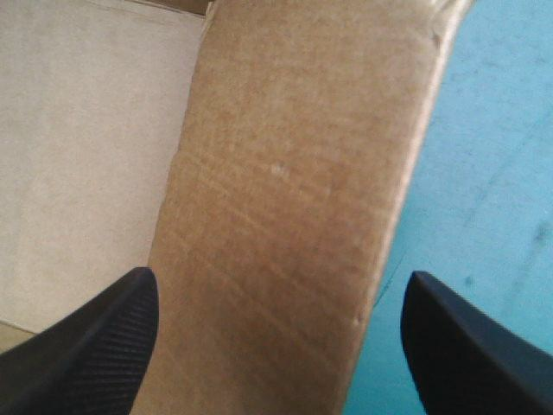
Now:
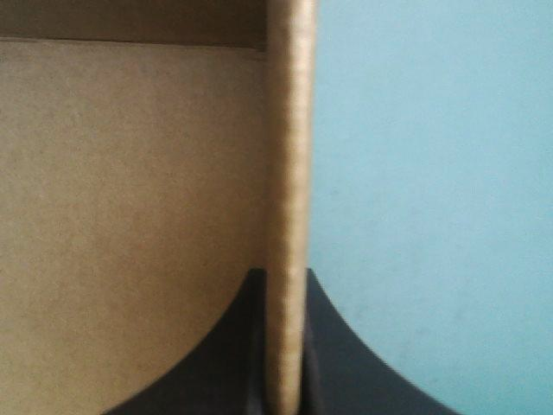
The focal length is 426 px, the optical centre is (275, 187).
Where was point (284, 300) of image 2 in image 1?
moved
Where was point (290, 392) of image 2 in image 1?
moved
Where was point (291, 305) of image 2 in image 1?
moved
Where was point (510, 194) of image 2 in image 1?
out of view
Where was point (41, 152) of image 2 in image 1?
out of view
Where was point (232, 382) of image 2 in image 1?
on the gripper
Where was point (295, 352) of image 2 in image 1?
moved
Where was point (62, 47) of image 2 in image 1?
out of view
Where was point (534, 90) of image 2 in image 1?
out of view
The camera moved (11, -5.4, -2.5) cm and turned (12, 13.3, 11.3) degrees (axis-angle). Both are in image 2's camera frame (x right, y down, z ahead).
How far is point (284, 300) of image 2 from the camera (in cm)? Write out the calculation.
In image 1: it moved, so can't triangulate
Depth by eye ~ 6.6 cm
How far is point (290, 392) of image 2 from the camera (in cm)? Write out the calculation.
In image 1: it moved, so can't triangulate
Depth by eye ~ 7.1 cm
